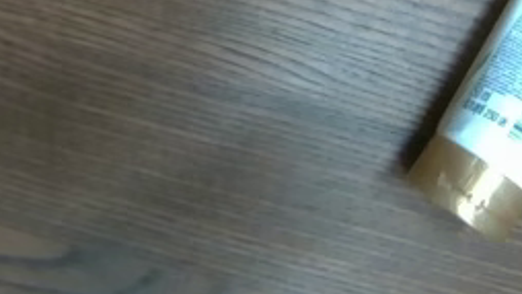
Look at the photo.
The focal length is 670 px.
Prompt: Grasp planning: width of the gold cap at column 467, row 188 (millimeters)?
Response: 24

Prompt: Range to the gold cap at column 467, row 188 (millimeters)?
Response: 272

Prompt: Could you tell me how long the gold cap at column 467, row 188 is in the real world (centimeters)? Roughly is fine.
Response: 5

